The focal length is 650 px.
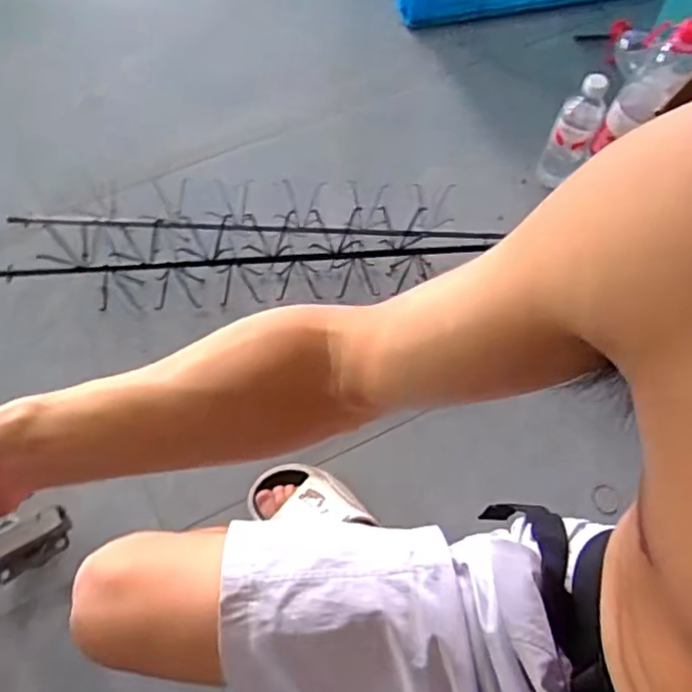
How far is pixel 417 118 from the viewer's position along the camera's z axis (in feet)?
3.782

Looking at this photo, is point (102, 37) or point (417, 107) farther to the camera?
point (102, 37)

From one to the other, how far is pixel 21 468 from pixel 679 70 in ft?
3.699

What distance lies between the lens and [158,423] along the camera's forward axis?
0.391 m

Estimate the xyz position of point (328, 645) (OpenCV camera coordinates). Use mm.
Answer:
(-12, 213, 463)

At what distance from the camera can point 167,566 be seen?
1.623 ft

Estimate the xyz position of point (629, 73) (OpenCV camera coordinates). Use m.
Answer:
(0.465, -0.447, 1.068)

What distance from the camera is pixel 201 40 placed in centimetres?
144.8

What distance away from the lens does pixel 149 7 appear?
1.355 meters

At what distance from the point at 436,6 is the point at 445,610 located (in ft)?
3.754

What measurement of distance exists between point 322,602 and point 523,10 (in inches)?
50.19

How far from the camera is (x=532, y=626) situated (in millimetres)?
429

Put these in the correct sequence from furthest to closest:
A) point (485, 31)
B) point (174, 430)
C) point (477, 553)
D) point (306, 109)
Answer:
1. point (306, 109)
2. point (485, 31)
3. point (477, 553)
4. point (174, 430)

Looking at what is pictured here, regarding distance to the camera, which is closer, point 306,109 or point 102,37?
point 102,37

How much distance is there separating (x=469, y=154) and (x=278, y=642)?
3.019ft

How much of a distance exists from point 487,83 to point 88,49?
81.5 centimetres

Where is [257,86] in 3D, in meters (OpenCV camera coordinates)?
(-0.212, -0.620, 1.556)

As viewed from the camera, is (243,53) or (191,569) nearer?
(191,569)

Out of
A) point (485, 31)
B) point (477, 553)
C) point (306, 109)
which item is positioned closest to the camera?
point (477, 553)

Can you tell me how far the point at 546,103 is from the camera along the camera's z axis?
119.7 cm

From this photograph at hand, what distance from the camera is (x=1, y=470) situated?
15.06 inches

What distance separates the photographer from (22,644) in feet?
2.472

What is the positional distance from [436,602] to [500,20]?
48.04 inches
